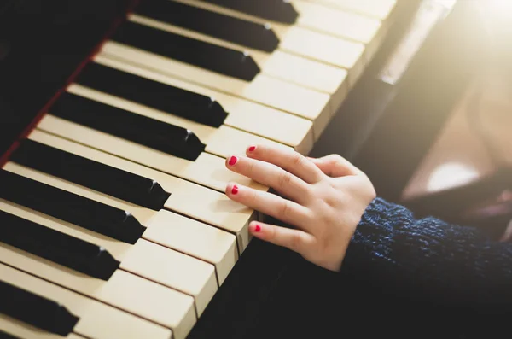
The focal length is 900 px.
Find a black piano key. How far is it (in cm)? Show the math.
Pixel: (90, 173)
Edges: (17, 149), (165, 199)
Span in pixels = √((165 - 17)² + (199 - 149)²) = 156 px
True span ≈ 9.1 cm
Depth = focal length × true span / span in pixels = 900 × 9.1 / 156 = 52.5 cm
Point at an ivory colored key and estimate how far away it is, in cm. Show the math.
Pixel: (162, 103)
Edges: (78, 76), (312, 137)
Span in pixels = √((312 - 78)² + (137 - 76)²) = 242 px
True span ≈ 15.0 cm
Depth = focal length × true span / span in pixels = 900 × 15.0 / 242 = 55.8 cm
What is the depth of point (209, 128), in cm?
54.5
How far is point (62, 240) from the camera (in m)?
0.491
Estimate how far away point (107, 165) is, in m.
0.522
